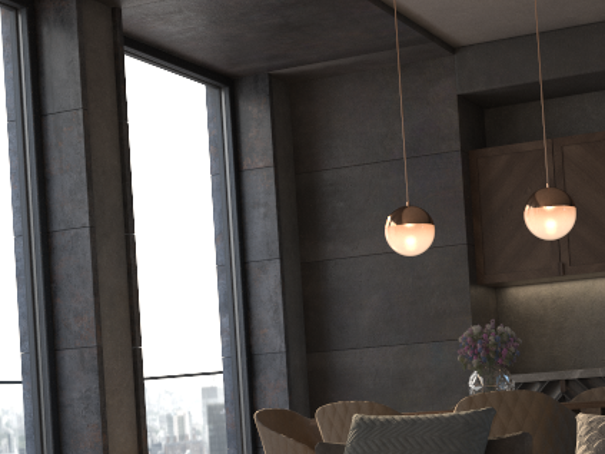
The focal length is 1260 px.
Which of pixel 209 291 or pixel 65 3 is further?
pixel 209 291

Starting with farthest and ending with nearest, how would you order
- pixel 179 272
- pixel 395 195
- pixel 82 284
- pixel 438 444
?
pixel 395 195 > pixel 179 272 > pixel 82 284 > pixel 438 444

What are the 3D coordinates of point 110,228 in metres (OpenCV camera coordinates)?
(-0.98, 0.02, 6.76)

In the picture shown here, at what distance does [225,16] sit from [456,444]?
12.7 ft

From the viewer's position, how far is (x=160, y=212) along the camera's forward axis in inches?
302

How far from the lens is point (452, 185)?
26.5 ft

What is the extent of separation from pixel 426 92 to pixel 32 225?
110 inches

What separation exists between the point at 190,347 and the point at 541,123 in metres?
2.71

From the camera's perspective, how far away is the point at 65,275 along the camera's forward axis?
6.60 m

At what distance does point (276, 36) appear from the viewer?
25.1 ft

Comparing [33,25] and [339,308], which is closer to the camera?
[33,25]

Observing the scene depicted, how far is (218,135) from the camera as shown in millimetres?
8339

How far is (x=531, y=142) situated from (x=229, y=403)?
8.27 feet

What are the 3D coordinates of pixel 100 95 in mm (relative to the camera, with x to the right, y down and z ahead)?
(-1027, -666, 6848)

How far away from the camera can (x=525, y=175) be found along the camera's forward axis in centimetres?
799

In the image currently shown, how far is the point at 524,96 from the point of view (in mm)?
8239

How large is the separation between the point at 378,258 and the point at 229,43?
1.64 meters

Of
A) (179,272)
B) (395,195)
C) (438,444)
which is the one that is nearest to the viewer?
(438,444)

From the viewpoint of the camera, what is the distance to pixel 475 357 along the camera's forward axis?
571 cm

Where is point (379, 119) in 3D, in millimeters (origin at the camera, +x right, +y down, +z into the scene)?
(508, -693, 8354)

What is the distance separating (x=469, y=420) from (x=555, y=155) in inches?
163

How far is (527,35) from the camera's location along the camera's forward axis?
26.0 feet

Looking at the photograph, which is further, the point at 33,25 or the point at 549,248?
the point at 549,248
